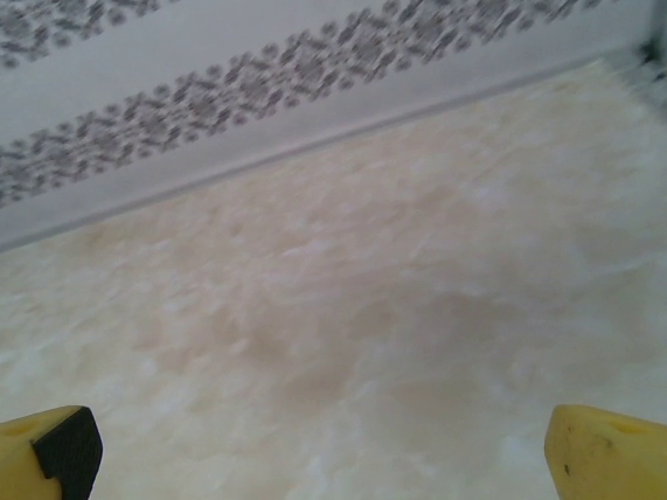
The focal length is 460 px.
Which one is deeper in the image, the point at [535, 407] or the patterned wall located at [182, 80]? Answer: I think the patterned wall located at [182, 80].
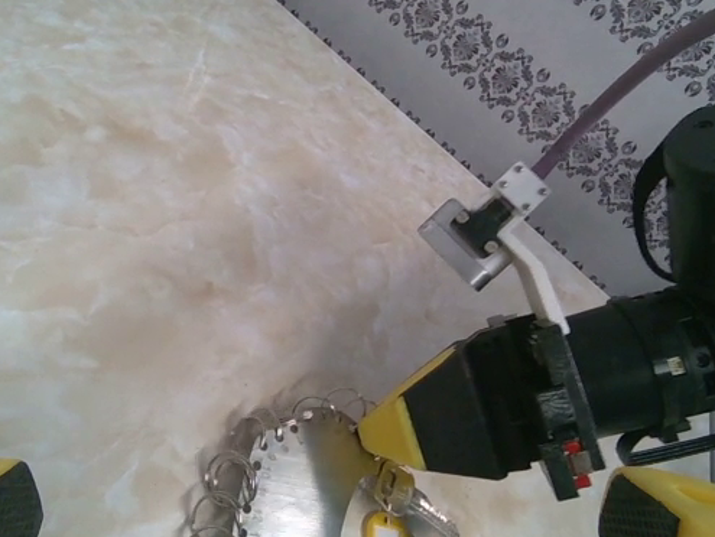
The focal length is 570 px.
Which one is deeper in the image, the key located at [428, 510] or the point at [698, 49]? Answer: I think the point at [698, 49].
